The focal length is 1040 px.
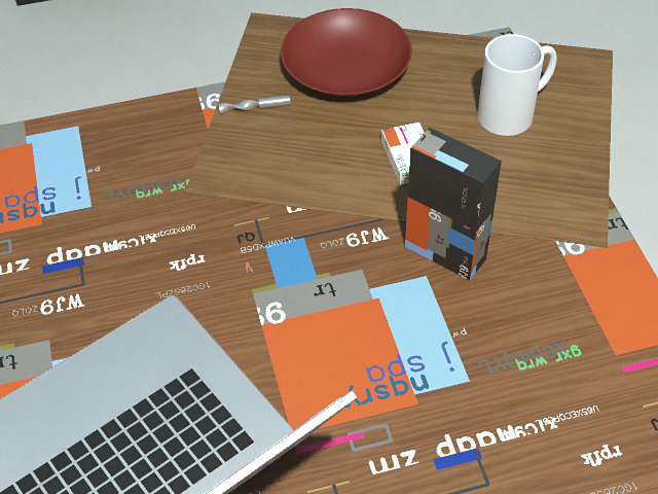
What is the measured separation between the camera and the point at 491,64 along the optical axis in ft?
4.08

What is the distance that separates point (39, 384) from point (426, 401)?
401 mm

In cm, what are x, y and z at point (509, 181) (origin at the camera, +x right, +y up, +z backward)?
(21.9, 7.9, -126.5)

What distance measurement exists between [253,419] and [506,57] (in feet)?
1.85

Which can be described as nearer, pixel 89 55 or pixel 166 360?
pixel 166 360

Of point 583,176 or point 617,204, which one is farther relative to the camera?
point 617,204

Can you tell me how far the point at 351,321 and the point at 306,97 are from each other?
362mm

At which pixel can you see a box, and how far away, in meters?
(450,202), 1.098 meters

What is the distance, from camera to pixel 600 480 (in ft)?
3.33

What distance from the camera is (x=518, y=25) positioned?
2.52m

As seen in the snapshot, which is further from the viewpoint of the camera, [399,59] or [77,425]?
[399,59]

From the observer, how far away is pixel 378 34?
142.1 cm

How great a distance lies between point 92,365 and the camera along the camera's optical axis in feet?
3.60

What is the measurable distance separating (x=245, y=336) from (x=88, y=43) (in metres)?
1.57

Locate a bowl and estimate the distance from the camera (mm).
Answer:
(345, 51), 1416 mm

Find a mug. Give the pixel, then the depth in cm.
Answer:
[512,89], 125.4 cm

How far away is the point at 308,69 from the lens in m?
1.39

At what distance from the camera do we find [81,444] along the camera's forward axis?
1037mm

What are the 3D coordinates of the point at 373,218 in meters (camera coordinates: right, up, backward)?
(0.053, 0.033, -1.233)

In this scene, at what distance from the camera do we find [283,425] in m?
1.05
